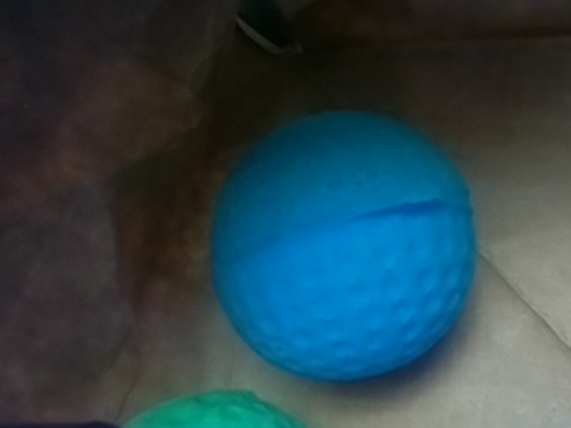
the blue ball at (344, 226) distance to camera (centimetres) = 8
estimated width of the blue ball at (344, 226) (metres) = 0.04
